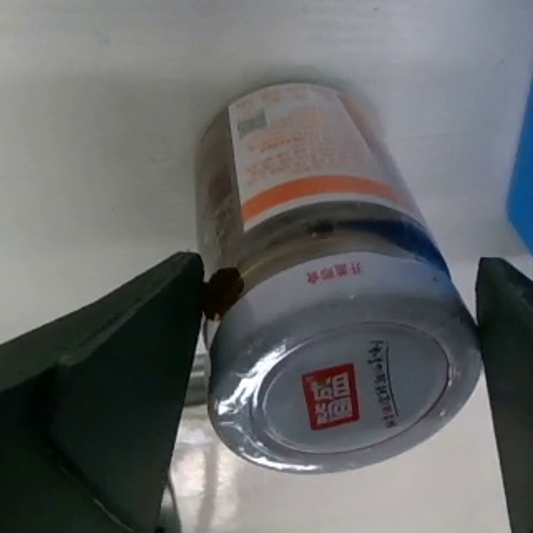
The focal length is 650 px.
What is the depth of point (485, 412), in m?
0.322
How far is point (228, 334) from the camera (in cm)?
13.1
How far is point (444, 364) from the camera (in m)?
0.140
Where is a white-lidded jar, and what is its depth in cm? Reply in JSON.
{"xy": [346, 356], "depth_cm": 13.1}
